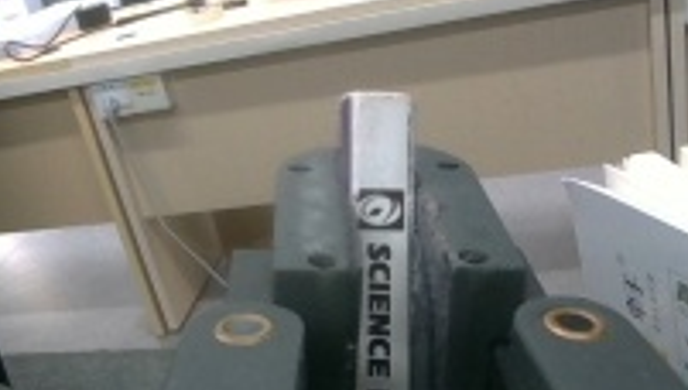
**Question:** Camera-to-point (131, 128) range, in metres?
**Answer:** 1.6

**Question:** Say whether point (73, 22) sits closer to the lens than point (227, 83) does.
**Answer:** No.

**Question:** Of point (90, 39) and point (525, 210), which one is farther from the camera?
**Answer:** point (525, 210)

